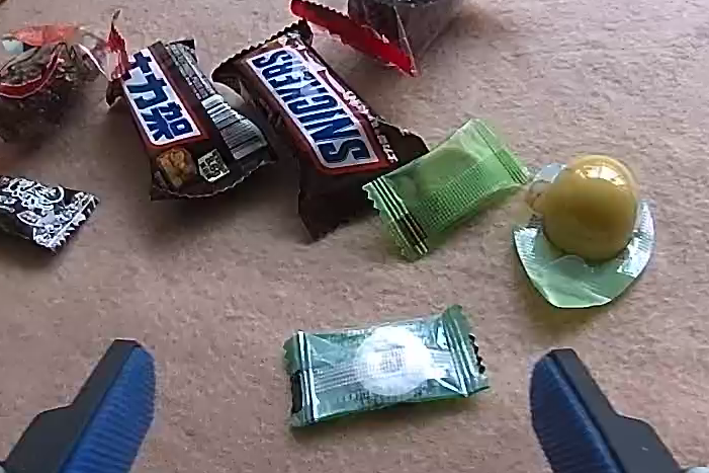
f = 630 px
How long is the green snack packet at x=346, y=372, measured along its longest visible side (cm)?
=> The estimated length of the green snack packet at x=346, y=372 is 5 centimeters.
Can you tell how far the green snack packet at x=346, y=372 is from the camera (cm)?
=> The estimated depth of the green snack packet at x=346, y=372 from the camera is 15 centimeters.
